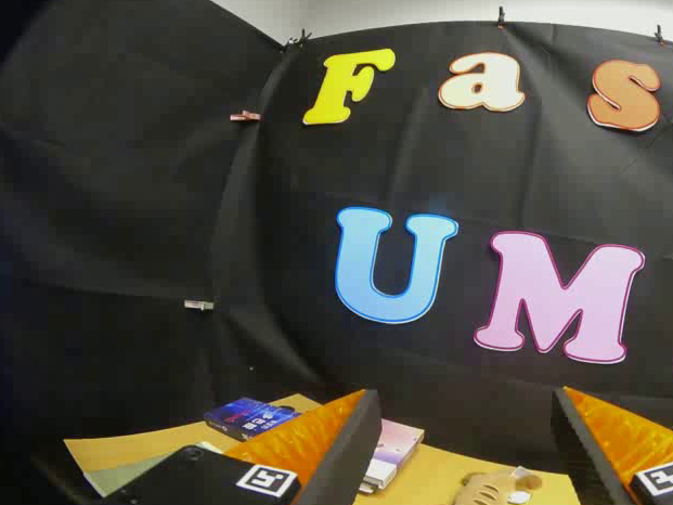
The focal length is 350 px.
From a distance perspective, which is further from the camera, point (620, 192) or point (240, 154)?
point (240, 154)

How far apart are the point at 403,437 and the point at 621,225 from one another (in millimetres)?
706

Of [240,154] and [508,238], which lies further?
[240,154]

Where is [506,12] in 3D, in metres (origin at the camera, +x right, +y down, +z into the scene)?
(0.449, -0.914, 0.810)

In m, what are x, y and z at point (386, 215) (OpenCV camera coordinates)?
(0.125, -0.109, 0.899)

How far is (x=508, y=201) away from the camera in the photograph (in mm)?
722

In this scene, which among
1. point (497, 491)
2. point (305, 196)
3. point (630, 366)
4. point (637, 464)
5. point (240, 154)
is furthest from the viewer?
point (240, 154)

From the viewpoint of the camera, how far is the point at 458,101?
0.822m

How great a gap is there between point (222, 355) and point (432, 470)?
827 mm

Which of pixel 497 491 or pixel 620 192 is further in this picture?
pixel 620 192

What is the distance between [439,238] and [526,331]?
1.046 ft

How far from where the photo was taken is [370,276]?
2.994ft

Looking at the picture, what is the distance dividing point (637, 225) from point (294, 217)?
3.067 feet

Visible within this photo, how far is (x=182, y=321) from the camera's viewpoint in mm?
1129

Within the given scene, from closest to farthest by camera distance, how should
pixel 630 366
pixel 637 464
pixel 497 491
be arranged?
1. pixel 637 464
2. pixel 497 491
3. pixel 630 366

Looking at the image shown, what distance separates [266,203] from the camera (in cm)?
118.2

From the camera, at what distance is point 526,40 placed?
28.64 inches

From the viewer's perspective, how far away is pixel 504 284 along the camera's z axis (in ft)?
2.340

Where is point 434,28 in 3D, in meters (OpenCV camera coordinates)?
(0.231, -0.827, 0.906)

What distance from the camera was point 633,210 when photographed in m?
0.558

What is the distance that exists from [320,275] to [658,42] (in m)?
1.245

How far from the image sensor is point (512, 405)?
676 mm

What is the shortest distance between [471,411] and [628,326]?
1.424 ft
